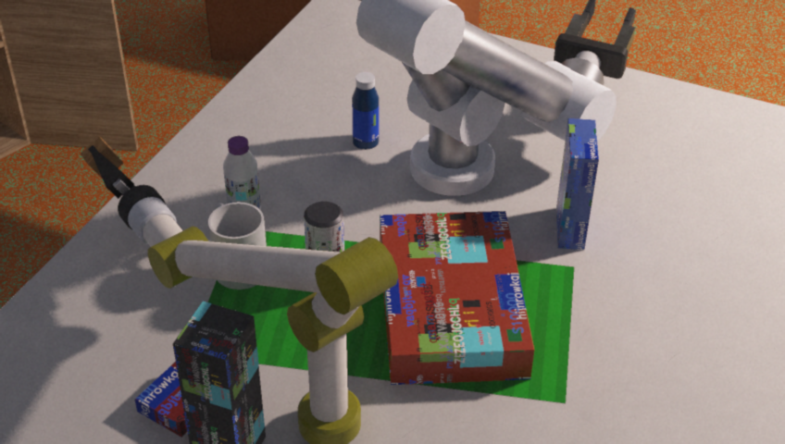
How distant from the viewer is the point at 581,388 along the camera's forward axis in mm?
1511

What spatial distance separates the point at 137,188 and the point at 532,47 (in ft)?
2.776

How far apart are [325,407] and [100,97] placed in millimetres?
1587

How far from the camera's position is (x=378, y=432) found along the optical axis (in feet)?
4.769

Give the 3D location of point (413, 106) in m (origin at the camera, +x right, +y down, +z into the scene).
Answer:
(0.031, -0.174, 1.760)

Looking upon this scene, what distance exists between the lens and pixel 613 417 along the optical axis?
1.475 m

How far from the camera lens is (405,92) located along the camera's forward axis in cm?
200.9

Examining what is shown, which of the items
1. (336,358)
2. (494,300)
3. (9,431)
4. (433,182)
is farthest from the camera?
(433,182)

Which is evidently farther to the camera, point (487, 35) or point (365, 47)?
point (365, 47)

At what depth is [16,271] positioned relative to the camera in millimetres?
2546

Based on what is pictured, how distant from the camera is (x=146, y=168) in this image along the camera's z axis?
184.3 centimetres

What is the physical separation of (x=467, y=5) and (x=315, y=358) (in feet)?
5.815

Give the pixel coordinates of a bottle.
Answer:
[365, 112]

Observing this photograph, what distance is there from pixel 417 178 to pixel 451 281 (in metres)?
0.280

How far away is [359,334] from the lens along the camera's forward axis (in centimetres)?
157.8

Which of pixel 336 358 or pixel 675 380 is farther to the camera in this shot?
pixel 675 380

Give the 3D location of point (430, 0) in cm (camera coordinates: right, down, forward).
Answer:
(5.1, -29.2, 153.8)

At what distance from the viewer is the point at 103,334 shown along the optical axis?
157.5 centimetres
